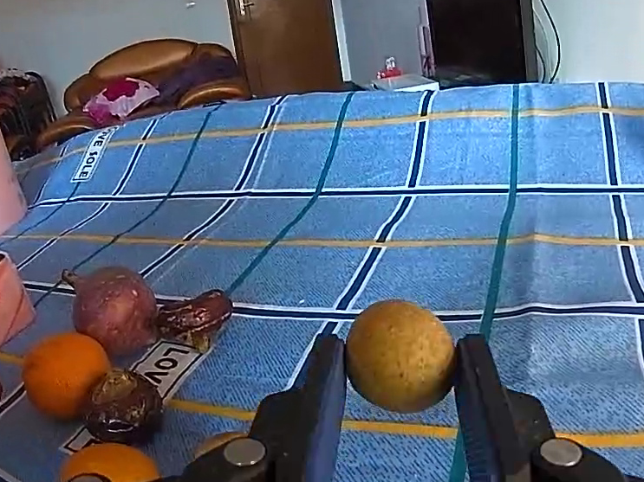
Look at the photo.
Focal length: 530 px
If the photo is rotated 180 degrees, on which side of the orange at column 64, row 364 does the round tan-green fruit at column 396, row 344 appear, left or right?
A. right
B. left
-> B
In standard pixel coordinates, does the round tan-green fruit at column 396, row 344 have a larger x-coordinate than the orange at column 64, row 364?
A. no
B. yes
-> B
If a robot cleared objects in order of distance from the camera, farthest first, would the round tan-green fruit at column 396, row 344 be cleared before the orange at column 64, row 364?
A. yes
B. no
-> B
